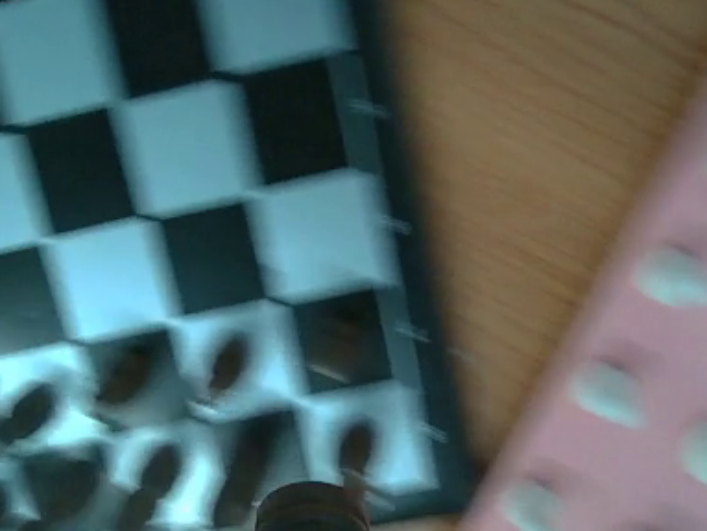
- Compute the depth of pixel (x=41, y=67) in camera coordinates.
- Roughly 20.1cm.
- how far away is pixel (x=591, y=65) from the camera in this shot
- Roughly 21.5cm.
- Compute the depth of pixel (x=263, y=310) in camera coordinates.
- Roughly 21.1cm.
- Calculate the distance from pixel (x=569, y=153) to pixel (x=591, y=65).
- Roughly 2.5cm.
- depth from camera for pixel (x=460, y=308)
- Roughly 22.6cm.
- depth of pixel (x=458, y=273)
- Roughly 22.4cm.
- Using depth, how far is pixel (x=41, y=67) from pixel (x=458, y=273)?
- Roughly 13.4cm.
